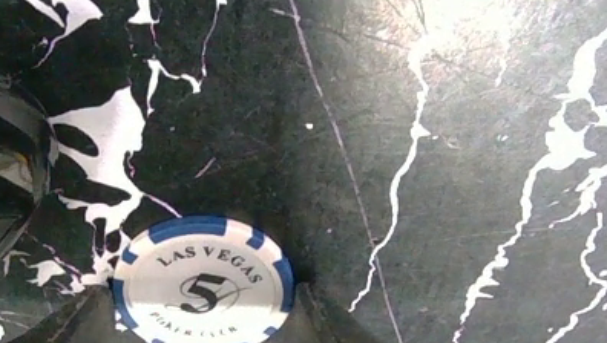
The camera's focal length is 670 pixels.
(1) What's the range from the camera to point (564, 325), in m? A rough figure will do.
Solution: About 0.16 meters
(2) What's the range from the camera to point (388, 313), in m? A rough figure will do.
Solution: About 0.15 meters
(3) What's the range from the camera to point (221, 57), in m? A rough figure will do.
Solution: About 0.12 meters
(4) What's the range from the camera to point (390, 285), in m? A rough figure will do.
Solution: About 0.15 meters
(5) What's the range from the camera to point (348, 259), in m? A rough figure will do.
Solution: About 0.14 meters
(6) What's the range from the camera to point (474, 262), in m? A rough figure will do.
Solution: About 0.15 meters
